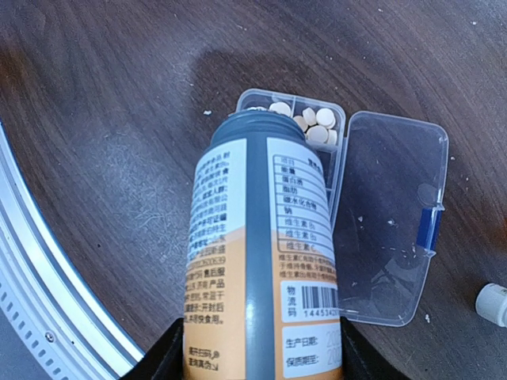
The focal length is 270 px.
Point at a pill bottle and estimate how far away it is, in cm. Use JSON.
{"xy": [263, 316], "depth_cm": 6.1}
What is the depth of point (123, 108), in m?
0.170
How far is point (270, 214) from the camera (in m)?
0.075
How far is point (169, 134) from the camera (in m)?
0.169
